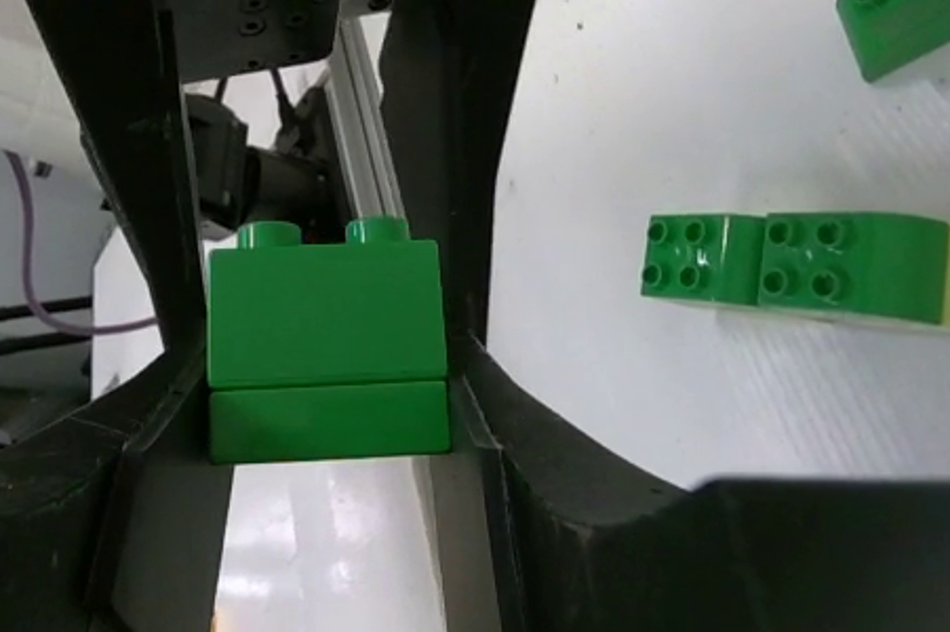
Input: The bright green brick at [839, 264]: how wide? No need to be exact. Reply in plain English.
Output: Probably around 3 cm.
